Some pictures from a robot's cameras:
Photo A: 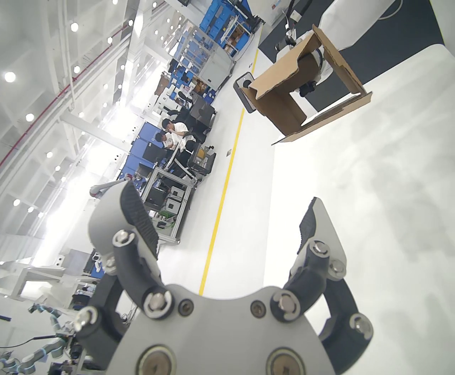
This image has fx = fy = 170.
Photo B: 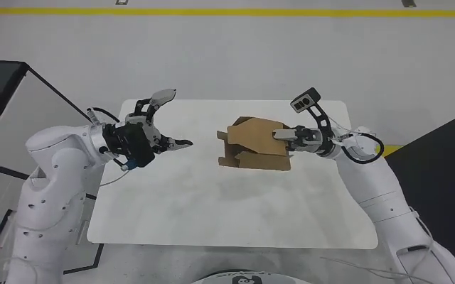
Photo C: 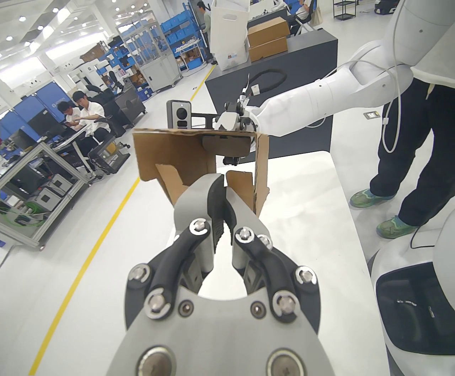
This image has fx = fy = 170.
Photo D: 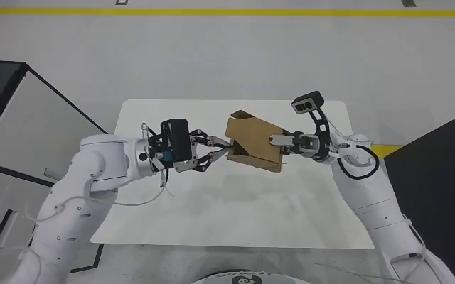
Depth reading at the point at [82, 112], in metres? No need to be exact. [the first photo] 6.5
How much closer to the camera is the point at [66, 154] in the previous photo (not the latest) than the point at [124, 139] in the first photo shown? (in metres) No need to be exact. 4.3
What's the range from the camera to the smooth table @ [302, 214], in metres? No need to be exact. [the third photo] 0.5
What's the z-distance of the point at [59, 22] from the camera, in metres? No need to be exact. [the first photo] 4.2
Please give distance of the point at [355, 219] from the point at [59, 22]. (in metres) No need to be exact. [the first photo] 8.1
